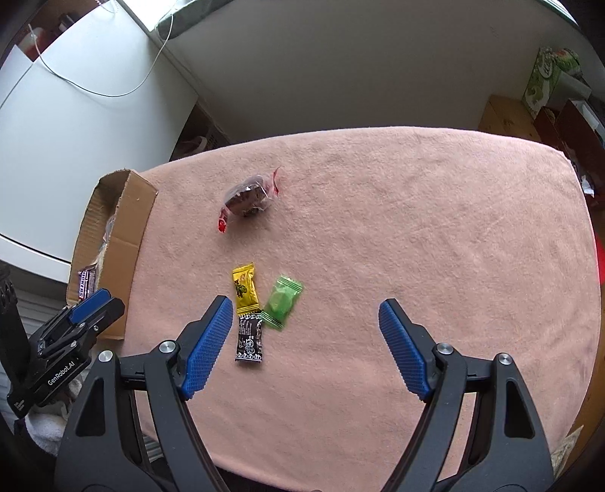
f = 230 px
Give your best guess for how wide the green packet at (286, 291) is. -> About 23 millimeters
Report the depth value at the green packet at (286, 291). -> About 203 millimeters
